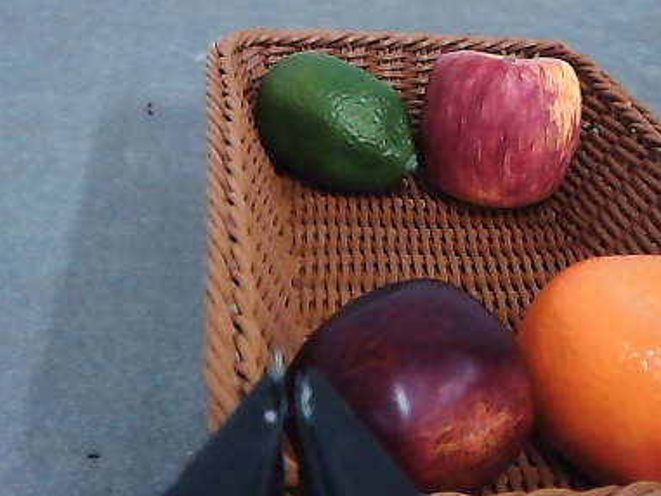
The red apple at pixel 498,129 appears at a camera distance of 33.6 cm.
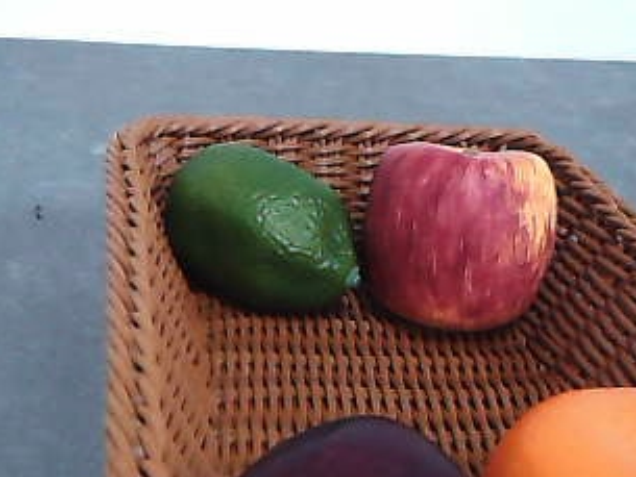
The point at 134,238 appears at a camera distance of 30.7 cm.
